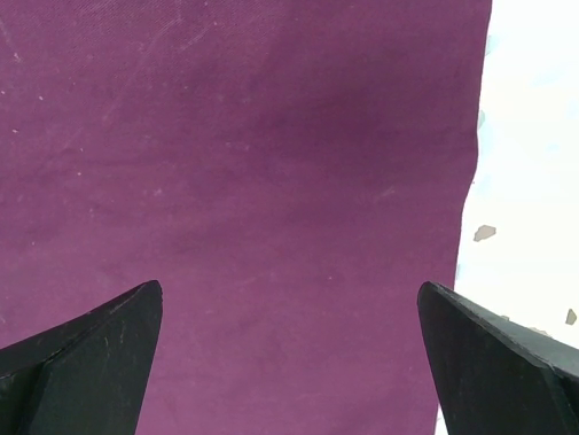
Compared with pixel (52,241), is pixel (91,434) farther from the camera? True or false?
=> False.
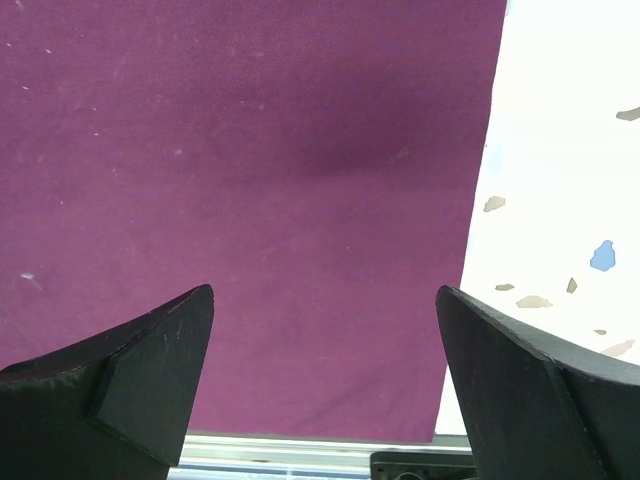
Compared with pixel (281,132), is pixel (105,356) farther from the camera? True or false?
=> False.
